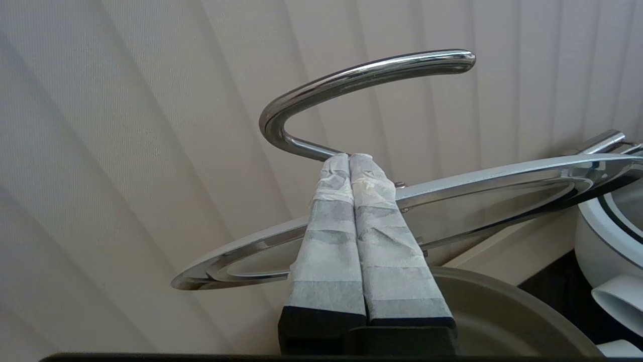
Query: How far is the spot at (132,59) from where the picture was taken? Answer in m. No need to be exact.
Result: 0.29 m.
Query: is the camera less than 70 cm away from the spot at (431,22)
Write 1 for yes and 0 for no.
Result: 1
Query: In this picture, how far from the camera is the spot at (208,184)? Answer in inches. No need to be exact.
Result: 15 in.
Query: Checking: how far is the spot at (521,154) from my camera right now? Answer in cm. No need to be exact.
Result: 53 cm.
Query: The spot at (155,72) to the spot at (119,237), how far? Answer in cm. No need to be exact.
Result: 19 cm.
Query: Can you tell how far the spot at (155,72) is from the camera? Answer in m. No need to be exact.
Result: 0.30 m.
